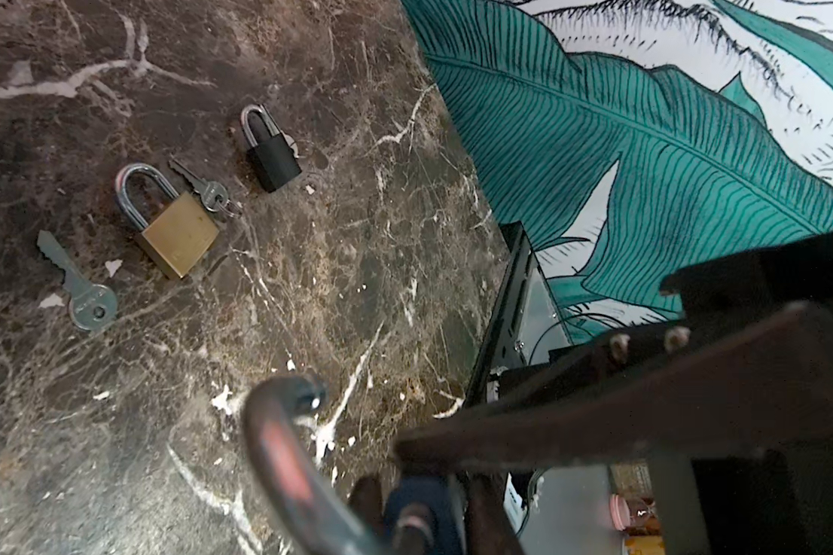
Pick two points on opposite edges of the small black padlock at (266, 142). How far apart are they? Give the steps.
True size ≈ 5.2 cm
Edge pixels: (250, 105), (286, 184)
Apparent size = √((286 − 250)² + (184 − 105)²) = 87 px
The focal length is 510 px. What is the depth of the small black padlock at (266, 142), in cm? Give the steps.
Distance from the camera = focal length × true size / apparent size = 510 × 5.2 / 87 = 30.5 cm
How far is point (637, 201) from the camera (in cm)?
69.6
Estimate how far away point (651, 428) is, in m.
0.084
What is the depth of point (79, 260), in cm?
21.3
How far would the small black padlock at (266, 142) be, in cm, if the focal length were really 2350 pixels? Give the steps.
Distance from the camera = focal length × true size / apparent size = 2350 × 5.2 / 87 = 140.5 cm
